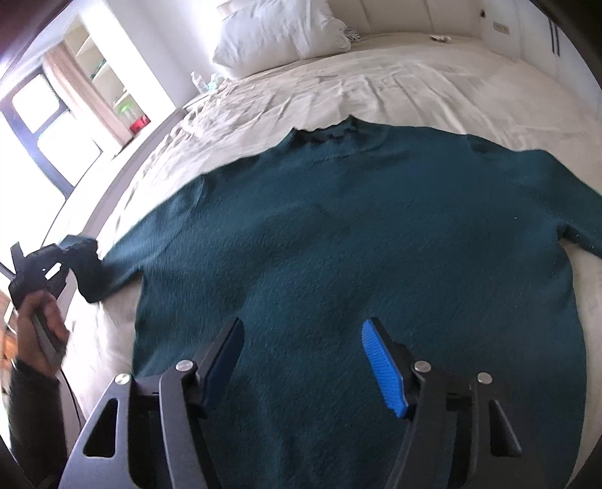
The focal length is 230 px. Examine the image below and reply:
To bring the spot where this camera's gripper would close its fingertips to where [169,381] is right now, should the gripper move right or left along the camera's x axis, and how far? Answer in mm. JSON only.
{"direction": "left", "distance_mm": 44}

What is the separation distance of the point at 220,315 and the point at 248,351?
0.048 m

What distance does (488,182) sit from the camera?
6.70 inches

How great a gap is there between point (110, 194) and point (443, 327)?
1.638 metres

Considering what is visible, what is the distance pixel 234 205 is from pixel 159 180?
31.3cm

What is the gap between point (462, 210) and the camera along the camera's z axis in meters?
0.169

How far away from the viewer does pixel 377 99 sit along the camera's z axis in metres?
0.339

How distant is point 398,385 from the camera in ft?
0.210

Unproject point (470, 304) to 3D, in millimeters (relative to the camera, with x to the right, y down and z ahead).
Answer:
(123, 33, 133)

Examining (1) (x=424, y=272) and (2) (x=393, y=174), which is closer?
(1) (x=424, y=272)

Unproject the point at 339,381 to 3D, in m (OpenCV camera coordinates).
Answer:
(0.026, 0.082, 0.138)

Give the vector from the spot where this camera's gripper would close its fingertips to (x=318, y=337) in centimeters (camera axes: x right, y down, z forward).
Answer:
(1.1, 2.0, 3.2)

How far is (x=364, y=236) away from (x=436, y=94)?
385mm

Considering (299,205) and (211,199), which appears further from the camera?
(211,199)

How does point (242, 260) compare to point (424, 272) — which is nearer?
point (424, 272)

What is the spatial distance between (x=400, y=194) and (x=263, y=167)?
0.621 ft

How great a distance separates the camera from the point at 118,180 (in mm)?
1063

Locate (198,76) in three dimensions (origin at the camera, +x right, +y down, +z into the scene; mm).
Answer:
(-802, -1421, 1224)

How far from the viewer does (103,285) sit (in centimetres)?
30.2

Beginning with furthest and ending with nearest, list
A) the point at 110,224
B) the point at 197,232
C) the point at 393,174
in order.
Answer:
1. the point at 110,224
2. the point at 197,232
3. the point at 393,174

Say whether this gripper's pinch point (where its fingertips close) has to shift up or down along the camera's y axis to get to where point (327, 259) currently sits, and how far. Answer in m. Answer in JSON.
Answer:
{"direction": "up", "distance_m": 0.037}

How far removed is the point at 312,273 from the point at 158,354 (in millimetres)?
179

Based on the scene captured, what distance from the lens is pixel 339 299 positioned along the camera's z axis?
6.79 inches

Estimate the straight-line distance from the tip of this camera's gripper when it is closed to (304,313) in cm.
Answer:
4.6

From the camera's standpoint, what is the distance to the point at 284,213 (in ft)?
0.766

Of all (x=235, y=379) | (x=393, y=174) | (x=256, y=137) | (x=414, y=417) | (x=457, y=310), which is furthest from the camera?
(x=256, y=137)

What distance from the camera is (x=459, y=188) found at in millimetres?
181
